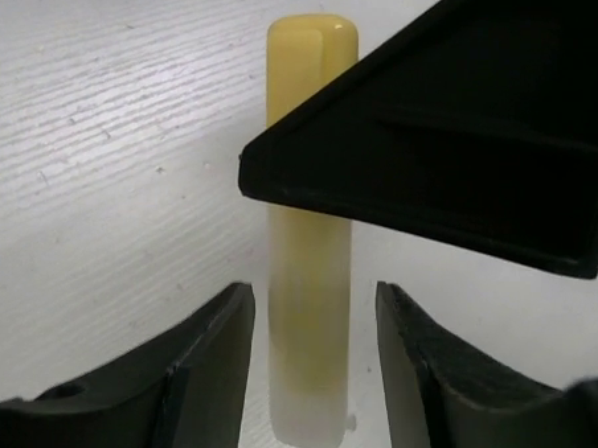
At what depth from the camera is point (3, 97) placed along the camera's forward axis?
0.674ft

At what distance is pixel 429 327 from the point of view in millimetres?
103

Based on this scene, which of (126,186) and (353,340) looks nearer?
(126,186)

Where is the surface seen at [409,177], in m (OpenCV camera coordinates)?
(0.024, -0.010, 0.109)

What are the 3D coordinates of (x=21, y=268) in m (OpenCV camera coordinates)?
(-0.104, 0.017, 0.200)

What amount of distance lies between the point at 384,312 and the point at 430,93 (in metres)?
0.049

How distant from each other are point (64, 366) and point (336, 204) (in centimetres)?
14.3

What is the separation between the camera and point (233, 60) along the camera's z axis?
248mm

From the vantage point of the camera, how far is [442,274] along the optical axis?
0.282 m

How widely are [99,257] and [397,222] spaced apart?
144 millimetres

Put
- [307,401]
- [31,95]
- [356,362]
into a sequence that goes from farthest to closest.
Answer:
[356,362], [31,95], [307,401]

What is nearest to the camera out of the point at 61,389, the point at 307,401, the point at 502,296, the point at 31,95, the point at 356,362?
the point at 61,389

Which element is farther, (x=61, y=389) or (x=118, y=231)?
(x=118, y=231)

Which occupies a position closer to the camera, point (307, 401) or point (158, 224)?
point (307, 401)

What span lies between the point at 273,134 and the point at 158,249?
0.121 metres

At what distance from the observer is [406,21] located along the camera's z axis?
29.6 centimetres

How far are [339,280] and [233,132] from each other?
0.130 m

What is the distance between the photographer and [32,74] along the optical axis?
0.211m

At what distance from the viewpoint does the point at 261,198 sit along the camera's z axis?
122mm

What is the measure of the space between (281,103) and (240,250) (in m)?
0.124

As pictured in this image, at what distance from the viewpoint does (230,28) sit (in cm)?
25.0

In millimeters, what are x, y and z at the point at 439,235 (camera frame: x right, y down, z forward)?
(29, 2, 105)

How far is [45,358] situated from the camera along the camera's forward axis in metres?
0.199
